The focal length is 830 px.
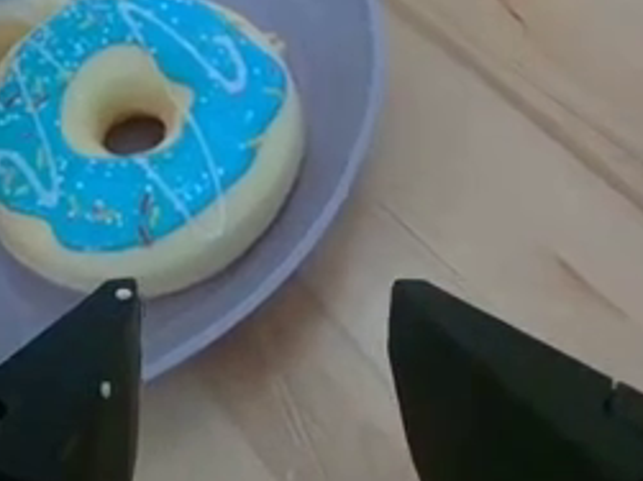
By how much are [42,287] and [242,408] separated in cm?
5.8

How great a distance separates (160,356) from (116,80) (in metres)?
0.07

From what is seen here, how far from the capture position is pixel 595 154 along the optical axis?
225mm

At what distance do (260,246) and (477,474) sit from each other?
0.12 metres

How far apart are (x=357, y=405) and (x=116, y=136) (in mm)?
89

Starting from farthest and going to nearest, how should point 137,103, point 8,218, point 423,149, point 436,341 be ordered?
1. point 423,149
2. point 137,103
3. point 8,218
4. point 436,341

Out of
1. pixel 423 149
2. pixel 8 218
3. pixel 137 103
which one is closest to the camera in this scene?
pixel 8 218

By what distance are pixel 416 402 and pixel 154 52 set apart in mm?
128

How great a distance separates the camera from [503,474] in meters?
0.08

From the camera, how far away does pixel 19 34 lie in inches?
8.39

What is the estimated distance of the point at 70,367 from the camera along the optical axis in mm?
78

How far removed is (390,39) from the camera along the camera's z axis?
24.3 centimetres

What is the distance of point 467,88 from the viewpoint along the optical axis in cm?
23.5

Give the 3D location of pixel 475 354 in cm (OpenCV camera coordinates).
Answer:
(1.5, 1.1, 8.7)

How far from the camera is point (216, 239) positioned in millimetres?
186

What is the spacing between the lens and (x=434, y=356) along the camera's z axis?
0.10 m

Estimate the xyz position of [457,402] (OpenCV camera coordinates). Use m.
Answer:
(0.013, 0.017, 0.091)

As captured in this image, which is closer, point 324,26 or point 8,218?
point 8,218

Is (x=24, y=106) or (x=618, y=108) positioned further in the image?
(x=618, y=108)

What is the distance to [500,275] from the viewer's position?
0.690 ft

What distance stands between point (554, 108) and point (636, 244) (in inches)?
1.65

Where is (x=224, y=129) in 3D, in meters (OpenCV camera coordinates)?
(-0.023, -0.026, 0.189)

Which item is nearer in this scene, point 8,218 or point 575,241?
point 8,218
